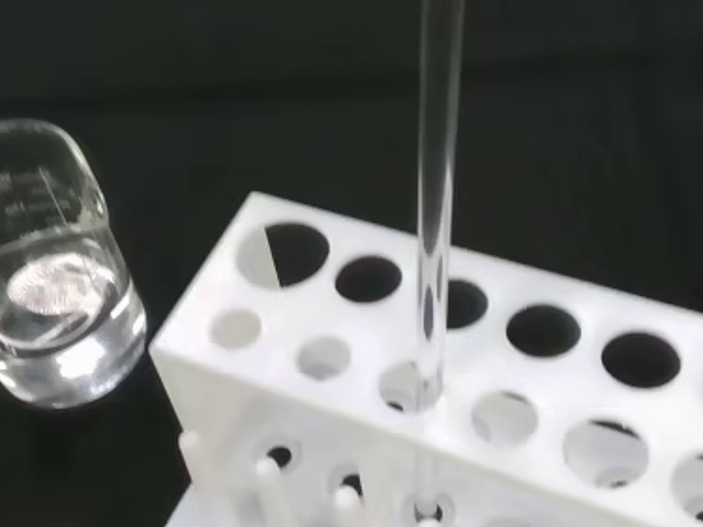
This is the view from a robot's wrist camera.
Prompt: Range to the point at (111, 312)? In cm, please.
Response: 43 centimetres

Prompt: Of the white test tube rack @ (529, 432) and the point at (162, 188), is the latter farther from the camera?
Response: Yes

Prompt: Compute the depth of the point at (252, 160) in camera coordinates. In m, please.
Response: 0.53 metres

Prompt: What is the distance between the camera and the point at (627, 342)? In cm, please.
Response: 36 centimetres

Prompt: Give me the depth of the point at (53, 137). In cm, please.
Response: 41 centimetres

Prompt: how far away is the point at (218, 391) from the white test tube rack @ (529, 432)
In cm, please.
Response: 10 centimetres

